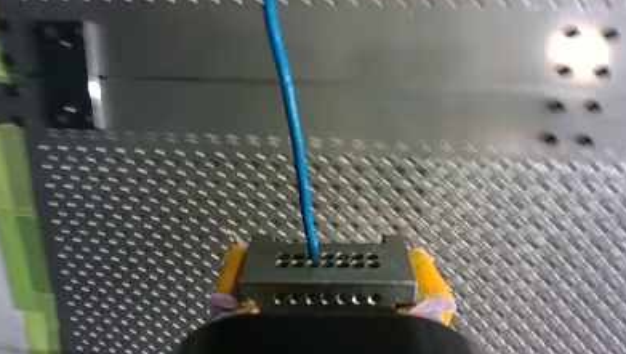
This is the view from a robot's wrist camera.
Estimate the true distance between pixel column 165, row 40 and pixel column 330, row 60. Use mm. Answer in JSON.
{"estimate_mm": 149}
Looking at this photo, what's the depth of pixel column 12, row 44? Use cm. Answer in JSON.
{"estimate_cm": 45.7}
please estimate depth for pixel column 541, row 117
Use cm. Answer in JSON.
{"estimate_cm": 41.7}
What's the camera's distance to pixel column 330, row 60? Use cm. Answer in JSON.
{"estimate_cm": 42.5}
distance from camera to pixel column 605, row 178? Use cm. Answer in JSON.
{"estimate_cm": 42.6}
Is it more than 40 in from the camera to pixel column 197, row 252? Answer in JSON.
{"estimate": false}
